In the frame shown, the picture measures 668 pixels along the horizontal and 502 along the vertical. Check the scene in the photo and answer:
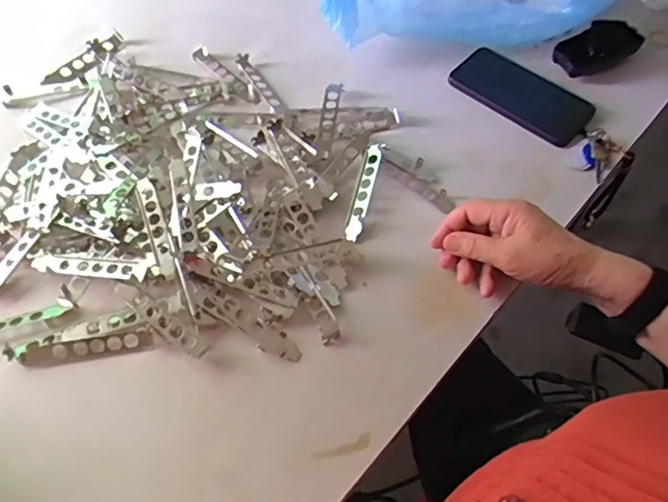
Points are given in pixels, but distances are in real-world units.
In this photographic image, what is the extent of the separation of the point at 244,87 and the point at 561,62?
0.380 m

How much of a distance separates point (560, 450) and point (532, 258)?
20.4 centimetres

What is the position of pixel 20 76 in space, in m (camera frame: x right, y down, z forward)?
(-0.399, -0.223, 0.697)

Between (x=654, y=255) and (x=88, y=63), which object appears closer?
(x=88, y=63)

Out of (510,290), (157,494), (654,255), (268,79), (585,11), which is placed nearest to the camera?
(157,494)

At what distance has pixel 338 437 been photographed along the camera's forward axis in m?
0.465

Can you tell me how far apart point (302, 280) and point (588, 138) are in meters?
0.351

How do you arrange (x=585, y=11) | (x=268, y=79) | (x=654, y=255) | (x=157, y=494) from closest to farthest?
1. (x=157, y=494)
2. (x=585, y=11)
3. (x=268, y=79)
4. (x=654, y=255)

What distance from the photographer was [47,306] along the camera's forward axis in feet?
1.767

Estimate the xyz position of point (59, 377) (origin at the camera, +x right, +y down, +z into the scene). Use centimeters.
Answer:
(-25.1, 11.6, 50.0)

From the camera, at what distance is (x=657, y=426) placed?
11.08 inches

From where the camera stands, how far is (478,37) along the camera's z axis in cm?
65.3

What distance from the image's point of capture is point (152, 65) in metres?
0.704

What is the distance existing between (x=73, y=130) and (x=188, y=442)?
15.21 inches

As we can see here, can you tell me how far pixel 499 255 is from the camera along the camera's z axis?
1.602 feet

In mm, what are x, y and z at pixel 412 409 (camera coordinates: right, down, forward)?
(67, 136, 470)

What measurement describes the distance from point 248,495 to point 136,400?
0.431 ft

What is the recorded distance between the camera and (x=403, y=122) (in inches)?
24.80

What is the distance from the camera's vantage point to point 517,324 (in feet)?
3.866

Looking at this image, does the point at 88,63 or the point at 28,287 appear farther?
the point at 88,63

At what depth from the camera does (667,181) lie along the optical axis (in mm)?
1267

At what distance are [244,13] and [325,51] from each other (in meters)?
0.149

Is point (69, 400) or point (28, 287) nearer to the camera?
point (69, 400)
